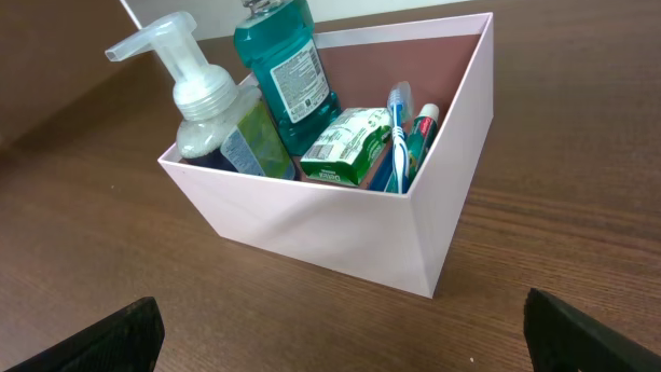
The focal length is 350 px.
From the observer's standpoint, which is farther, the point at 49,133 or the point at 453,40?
the point at 49,133

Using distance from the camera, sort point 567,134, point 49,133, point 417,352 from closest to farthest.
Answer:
point 417,352 → point 567,134 → point 49,133

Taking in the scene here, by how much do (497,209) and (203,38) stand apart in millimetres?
812

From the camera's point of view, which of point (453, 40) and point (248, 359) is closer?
point (248, 359)

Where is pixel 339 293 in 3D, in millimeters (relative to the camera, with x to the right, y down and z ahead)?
(6, 73, 236)

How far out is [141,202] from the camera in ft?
1.307

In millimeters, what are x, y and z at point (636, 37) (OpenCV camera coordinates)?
(298, -145, 339)

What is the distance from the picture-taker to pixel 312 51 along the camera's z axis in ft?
1.058

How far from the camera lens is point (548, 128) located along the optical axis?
28.7 cm

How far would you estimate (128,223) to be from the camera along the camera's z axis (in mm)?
375

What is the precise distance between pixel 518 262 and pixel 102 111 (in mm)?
762

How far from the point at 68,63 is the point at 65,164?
394mm

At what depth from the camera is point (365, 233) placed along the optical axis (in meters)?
0.190

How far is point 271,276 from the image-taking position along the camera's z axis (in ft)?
0.869

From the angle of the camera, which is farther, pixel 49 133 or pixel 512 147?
pixel 49 133

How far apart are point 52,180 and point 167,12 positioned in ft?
1.662

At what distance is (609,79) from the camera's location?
307 mm

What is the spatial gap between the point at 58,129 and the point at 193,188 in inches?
24.82

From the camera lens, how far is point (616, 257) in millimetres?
199

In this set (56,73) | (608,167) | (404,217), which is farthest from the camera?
(56,73)

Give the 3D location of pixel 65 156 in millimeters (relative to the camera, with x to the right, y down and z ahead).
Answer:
(-442, -48, 576)

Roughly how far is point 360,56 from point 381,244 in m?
0.209

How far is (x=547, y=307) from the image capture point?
0.277 ft
